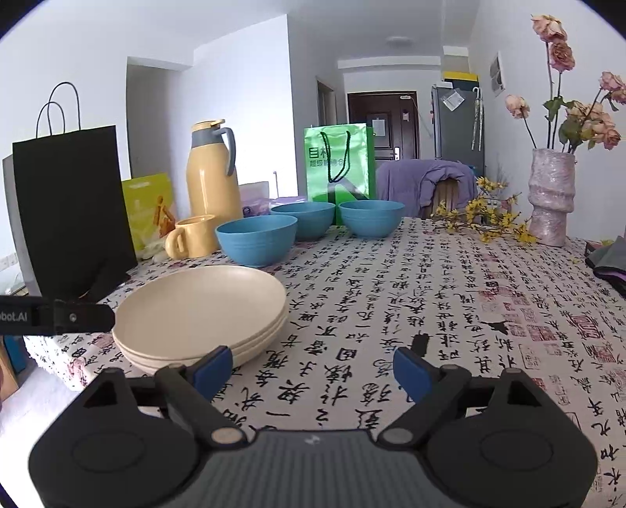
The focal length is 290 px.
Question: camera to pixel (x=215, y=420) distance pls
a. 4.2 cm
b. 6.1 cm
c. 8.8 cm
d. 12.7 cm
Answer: b. 6.1 cm

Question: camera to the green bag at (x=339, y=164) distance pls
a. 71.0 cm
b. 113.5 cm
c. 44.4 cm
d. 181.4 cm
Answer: a. 71.0 cm

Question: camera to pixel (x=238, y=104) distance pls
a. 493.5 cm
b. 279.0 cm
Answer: b. 279.0 cm

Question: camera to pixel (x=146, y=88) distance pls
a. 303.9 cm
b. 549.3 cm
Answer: a. 303.9 cm

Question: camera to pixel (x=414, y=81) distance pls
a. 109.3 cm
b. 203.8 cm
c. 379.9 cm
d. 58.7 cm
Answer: c. 379.9 cm

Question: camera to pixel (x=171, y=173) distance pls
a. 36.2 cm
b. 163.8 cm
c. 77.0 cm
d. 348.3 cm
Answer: d. 348.3 cm

